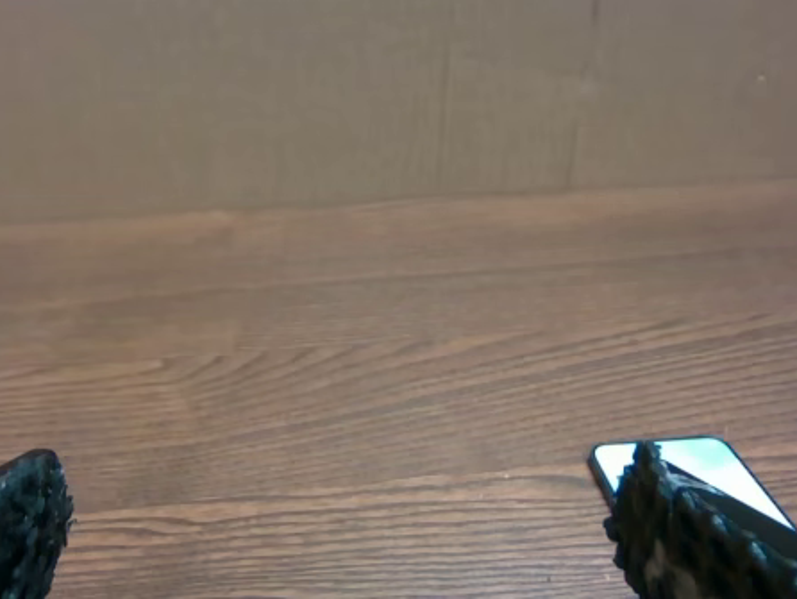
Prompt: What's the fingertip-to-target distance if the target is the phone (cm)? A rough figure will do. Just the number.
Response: 28

